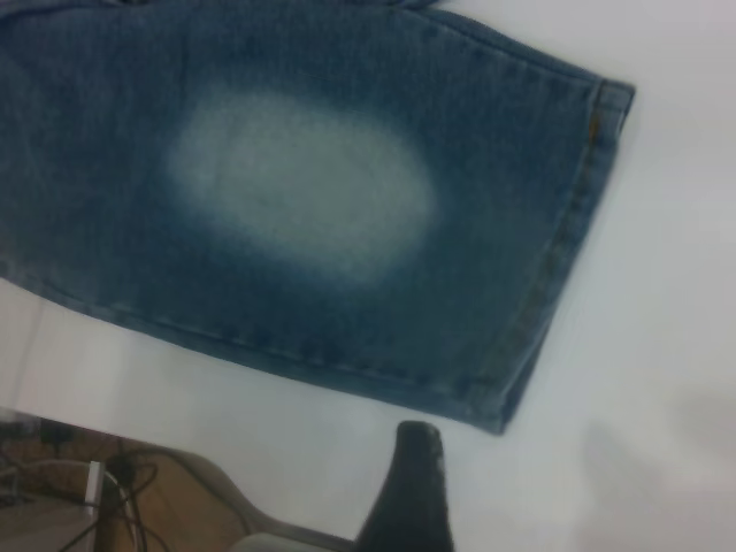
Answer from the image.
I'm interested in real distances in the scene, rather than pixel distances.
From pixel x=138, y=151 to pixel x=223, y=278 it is 101 mm.
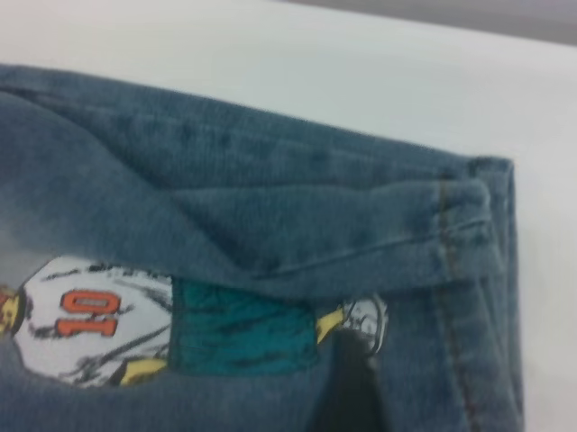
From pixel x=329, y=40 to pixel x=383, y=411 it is 194 mm.
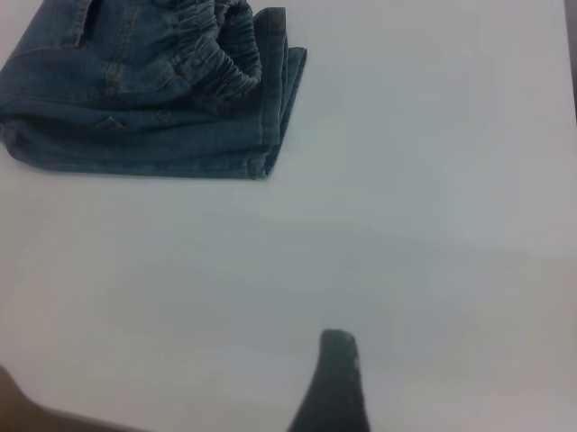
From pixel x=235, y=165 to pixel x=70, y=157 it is 153 mm.
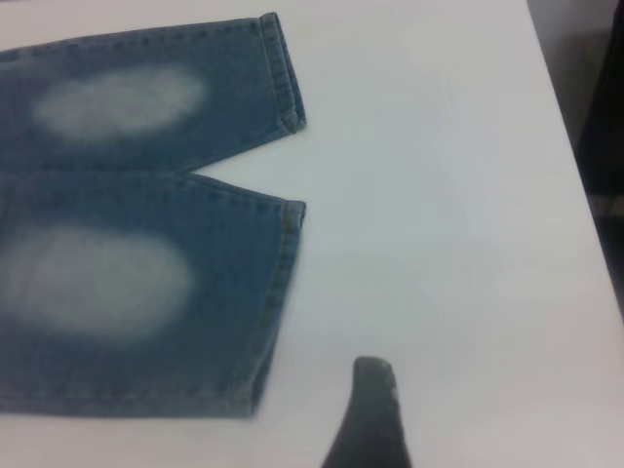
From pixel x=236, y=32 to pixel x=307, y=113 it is 143 mm.
